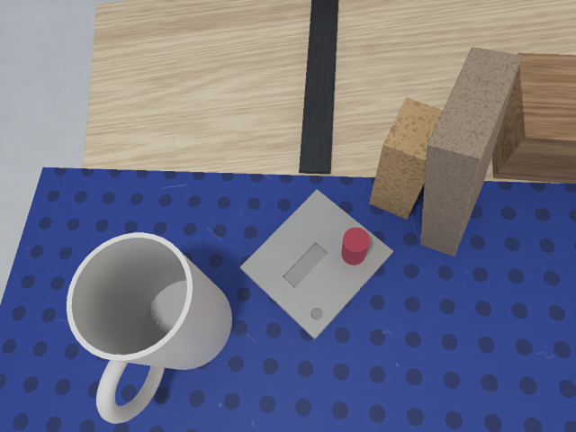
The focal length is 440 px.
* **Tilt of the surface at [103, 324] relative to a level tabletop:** 90°
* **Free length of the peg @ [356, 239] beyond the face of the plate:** 36 millimetres
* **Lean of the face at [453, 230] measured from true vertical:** 0°
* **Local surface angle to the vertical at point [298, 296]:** 90°
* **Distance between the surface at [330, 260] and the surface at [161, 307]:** 143 millimetres
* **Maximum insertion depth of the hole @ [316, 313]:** 4 millimetres
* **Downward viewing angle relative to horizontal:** 68°
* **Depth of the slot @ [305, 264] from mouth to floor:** 4 millimetres
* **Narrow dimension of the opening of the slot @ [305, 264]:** 13 millimetres
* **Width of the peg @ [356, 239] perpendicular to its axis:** 20 millimetres
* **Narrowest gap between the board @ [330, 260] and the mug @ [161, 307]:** 23 millimetres
